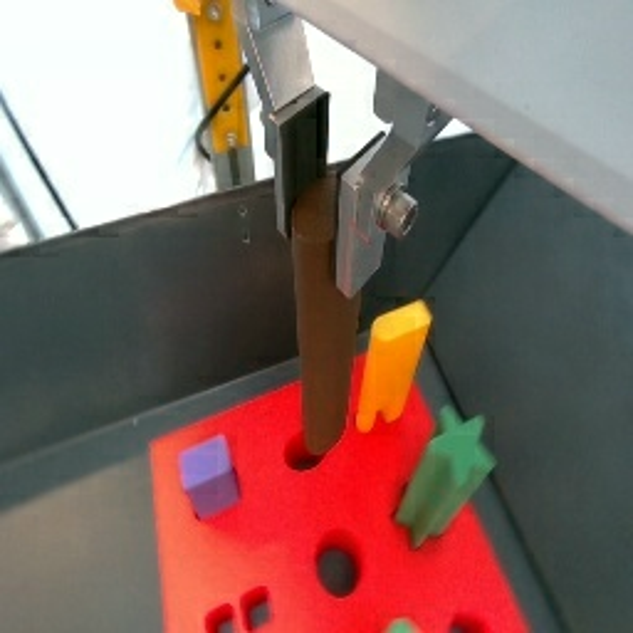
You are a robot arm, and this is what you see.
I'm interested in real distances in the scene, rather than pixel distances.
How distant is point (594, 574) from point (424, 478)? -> 6.9 inches or so.
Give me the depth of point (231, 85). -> Roughly 12.0 inches from the viewpoint.
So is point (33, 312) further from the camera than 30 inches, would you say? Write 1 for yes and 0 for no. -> 0
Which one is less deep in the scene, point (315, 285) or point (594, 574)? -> Point (315, 285) is in front.
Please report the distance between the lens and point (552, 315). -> Roughly 13.3 inches.
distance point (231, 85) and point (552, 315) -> Estimated: 12.3 inches.
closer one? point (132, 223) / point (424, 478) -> Point (424, 478) is closer to the camera.
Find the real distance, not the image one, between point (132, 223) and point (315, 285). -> My estimate is 8.2 inches.
